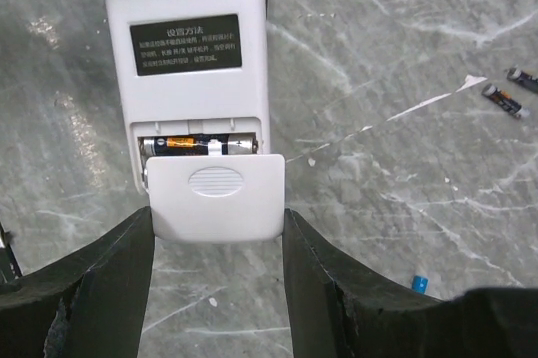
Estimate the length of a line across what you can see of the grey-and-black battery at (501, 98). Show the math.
Actual span ≈ 4.5 cm
Edge pixels: (485, 87), (526, 116)
Span in the image = √((526 − 485)² + (116 − 87)²) = 50 px
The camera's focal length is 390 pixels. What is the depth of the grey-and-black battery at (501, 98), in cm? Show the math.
Distance = focal length × actual span / span in the image = 390 × 4.5 / 50 = 35.1 cm
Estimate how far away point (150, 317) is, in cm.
32.2
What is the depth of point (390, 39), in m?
0.341
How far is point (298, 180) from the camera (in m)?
0.333
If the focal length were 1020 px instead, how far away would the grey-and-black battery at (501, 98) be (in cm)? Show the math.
Distance = focal length × actual span / span in the image = 1020 × 4.5 / 50 = 91.8 cm
